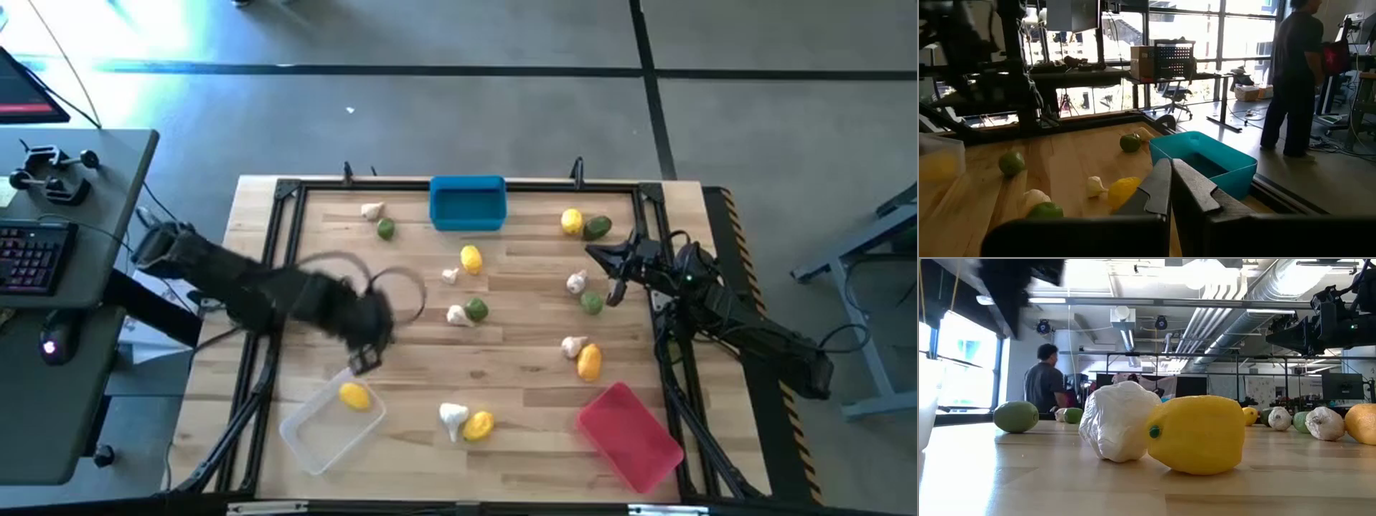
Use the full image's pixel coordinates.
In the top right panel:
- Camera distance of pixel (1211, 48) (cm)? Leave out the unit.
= 408.6
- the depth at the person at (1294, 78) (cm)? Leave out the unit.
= 199.3
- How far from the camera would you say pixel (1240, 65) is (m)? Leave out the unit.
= 4.462
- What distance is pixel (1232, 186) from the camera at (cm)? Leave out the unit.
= 36.0
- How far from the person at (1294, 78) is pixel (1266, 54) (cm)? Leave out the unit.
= 298.2
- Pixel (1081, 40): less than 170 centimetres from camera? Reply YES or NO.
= NO
